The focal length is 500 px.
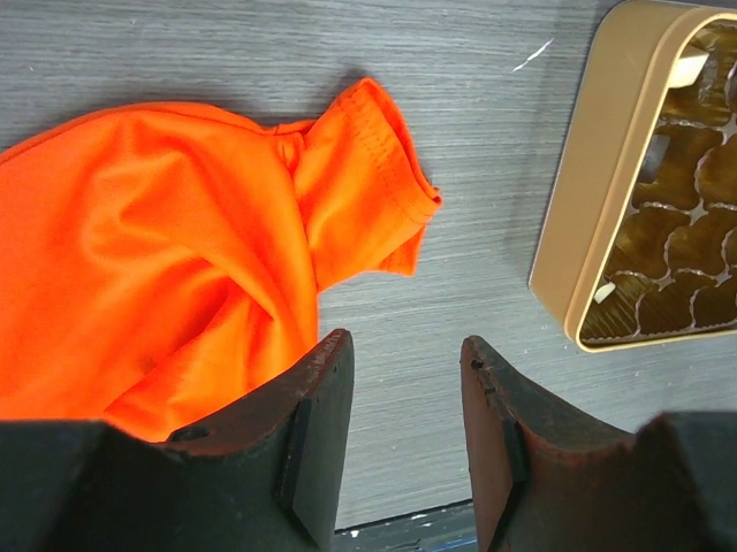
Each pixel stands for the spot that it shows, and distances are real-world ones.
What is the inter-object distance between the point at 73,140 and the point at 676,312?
327mm

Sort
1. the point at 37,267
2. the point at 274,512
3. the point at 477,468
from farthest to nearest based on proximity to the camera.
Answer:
the point at 37,267 → the point at 477,468 → the point at 274,512

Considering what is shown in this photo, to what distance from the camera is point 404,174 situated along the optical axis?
0.223m

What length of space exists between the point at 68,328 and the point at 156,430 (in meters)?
0.069

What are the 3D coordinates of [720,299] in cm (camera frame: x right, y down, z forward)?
(22.5, 1.5, 29.7)

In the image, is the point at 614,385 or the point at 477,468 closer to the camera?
the point at 477,468

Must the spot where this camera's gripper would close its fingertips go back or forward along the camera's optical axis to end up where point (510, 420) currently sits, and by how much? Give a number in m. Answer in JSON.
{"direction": "back", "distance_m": 0.072}

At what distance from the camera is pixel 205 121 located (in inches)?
8.21

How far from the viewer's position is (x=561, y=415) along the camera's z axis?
0.259 feet

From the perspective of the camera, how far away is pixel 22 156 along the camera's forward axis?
0.201 metres

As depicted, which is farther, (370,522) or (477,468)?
(370,522)

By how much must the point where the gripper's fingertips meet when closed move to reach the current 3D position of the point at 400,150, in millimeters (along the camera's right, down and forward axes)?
(3, -75, 73)

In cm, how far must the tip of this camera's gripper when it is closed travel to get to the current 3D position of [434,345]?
18.7

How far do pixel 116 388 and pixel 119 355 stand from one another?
2.2cm

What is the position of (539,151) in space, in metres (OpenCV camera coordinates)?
(0.095, -0.069, 0.268)

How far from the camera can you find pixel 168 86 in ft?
0.701

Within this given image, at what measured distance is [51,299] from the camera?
0.805 feet

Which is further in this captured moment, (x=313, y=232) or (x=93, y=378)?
(x=93, y=378)

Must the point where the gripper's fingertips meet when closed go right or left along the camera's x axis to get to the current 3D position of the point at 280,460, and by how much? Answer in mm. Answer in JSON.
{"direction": "left", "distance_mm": 23}

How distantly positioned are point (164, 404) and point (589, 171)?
23.4cm

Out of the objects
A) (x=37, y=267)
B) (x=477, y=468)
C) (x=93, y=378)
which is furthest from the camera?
(x=93, y=378)

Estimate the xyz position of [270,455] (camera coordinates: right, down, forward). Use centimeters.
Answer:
(-1.2, 2.3, 6.5)

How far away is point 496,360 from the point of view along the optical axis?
11.2cm

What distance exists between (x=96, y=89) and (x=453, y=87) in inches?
6.05

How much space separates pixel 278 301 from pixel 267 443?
17.0 cm

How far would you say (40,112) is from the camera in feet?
0.687

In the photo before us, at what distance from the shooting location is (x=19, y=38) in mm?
195
